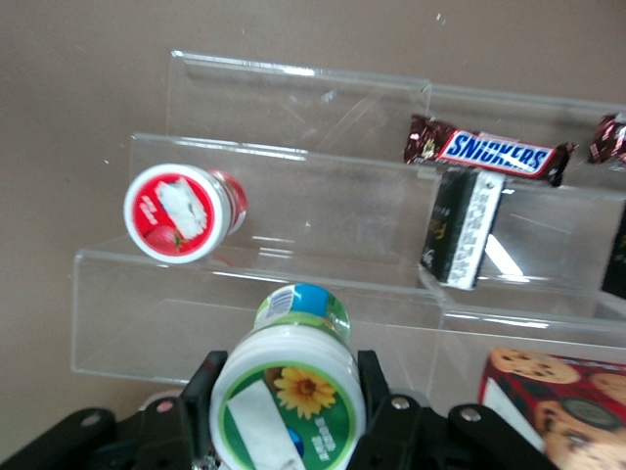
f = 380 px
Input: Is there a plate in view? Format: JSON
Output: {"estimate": false}
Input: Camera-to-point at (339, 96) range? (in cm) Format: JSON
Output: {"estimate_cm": 35.9}
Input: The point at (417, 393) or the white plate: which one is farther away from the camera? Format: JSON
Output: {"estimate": null}
